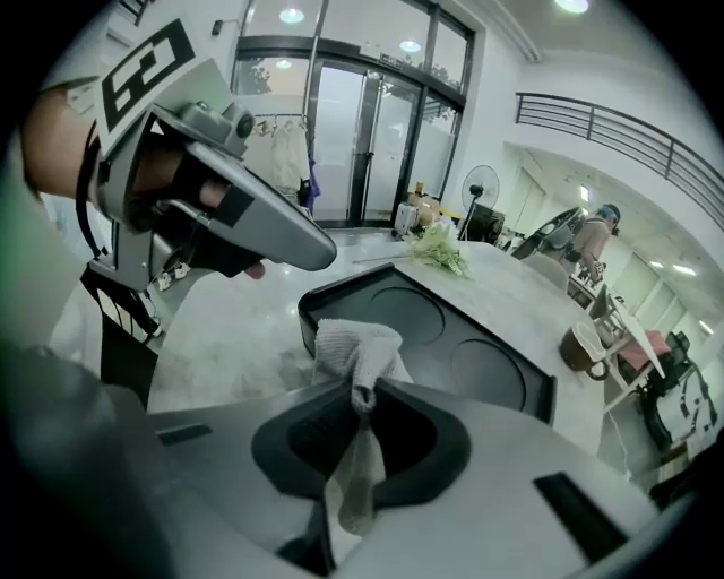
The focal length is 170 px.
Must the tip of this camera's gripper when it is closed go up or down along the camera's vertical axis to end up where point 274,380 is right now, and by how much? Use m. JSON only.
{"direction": "down", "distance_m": 0.044}

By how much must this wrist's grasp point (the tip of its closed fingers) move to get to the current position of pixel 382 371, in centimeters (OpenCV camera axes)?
(1.8, -0.6, -0.8)

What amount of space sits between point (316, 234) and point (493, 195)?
11.443ft

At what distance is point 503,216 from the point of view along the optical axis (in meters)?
2.534

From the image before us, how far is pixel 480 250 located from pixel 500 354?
63.7cm

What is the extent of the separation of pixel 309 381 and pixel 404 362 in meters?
0.110

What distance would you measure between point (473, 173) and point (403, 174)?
1181mm

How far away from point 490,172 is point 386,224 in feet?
6.404

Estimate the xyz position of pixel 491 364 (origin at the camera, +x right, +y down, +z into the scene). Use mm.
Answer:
(122, 68, 136)

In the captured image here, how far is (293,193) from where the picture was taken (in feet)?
5.617

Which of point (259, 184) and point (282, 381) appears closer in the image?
point (259, 184)

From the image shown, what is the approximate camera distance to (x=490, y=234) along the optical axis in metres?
2.681

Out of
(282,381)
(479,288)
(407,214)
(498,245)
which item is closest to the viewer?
(282,381)

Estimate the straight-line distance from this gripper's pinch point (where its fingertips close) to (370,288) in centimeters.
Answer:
11.1

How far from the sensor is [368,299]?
0.186 metres

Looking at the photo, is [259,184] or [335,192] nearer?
[259,184]

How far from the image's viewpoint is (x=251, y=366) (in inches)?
6.76

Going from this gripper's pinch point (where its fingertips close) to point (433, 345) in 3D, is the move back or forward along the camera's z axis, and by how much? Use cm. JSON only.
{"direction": "forward", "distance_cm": 4.3}

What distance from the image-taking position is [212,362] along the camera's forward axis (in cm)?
16.2

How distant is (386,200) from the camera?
2741 mm

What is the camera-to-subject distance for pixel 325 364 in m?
0.118

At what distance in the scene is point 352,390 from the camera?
93mm

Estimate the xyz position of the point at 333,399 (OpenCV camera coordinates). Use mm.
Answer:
(-15, 52, 76)

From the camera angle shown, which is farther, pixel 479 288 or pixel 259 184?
pixel 479 288

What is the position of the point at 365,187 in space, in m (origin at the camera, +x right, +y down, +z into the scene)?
(0.024, -1.687, 2.440)

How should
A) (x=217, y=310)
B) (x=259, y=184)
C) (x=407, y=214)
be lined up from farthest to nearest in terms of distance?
(x=407, y=214) → (x=217, y=310) → (x=259, y=184)

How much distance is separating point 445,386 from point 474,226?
3456mm
